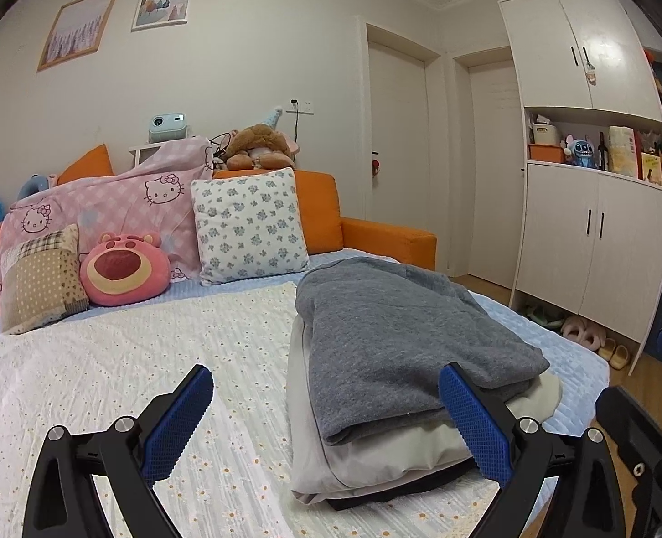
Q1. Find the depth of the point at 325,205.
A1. That's 48.3 inches.

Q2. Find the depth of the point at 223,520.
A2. That's 6.6 inches.

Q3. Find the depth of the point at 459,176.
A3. That's 78.0 inches.

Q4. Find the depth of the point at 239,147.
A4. That's 45.4 inches.

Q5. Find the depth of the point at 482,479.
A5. That's 7.9 inches.

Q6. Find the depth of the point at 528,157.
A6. That's 48.5 inches.

